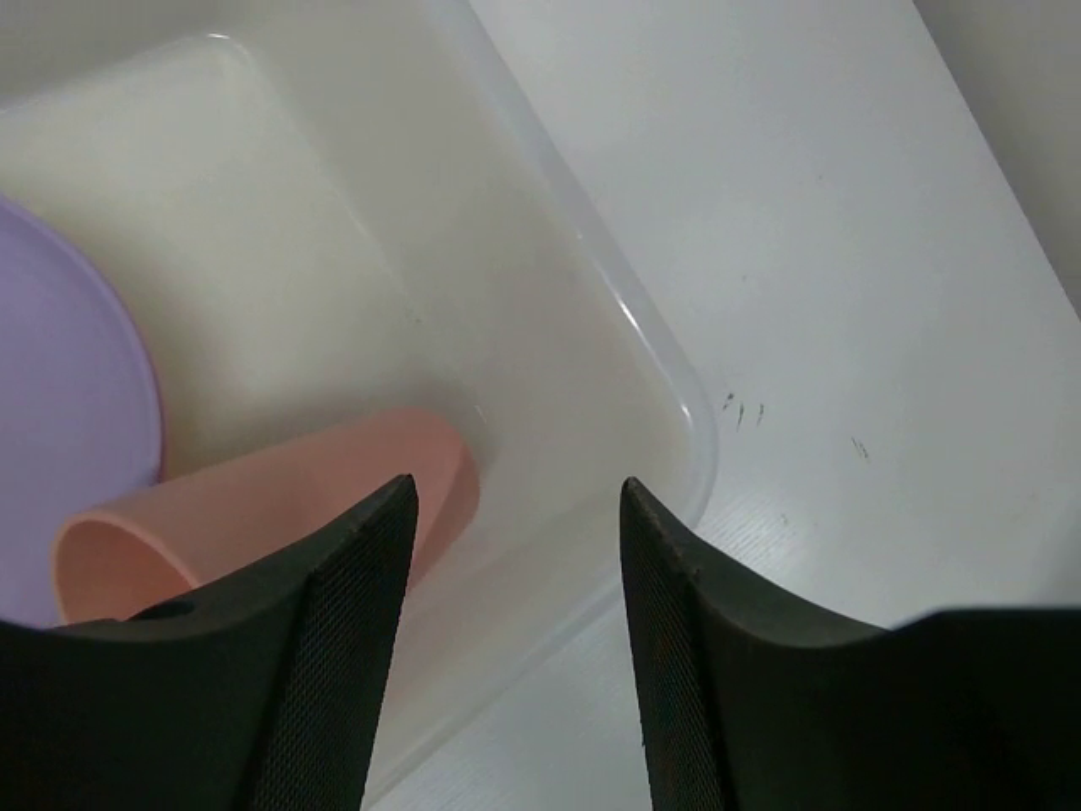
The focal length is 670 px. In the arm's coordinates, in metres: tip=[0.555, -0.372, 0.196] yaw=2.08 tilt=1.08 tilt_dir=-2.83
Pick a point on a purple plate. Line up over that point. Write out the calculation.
Purple plate: at (80, 409)
Where the gripper would land: (440, 496)
Gap right in the image ≈ -0.123 m
Gap up in the image ≈ 0.031 m
Image right, in the arm's axes = (cos(yaw), sin(yaw)) = (cos(2.08), sin(2.08)) = (-0.487, 0.873)
Image up, in the arm's axes = (-sin(yaw), cos(yaw)) = (-0.873, -0.487)
Move = gap right × image right + gap up × image up = -0.123 × (-0.487, 0.873) + 0.031 × (-0.873, -0.487) = (0.033, -0.122) m
Target = tip + move = (0.555, -0.372) + (0.033, -0.122) = (0.588, -0.494) m
Distance to move = √(0.033² + (-0.122)²) = 0.126 m
Lined up to begin with (within 0.02 m)? 0.126 ≥ 0.02, so no
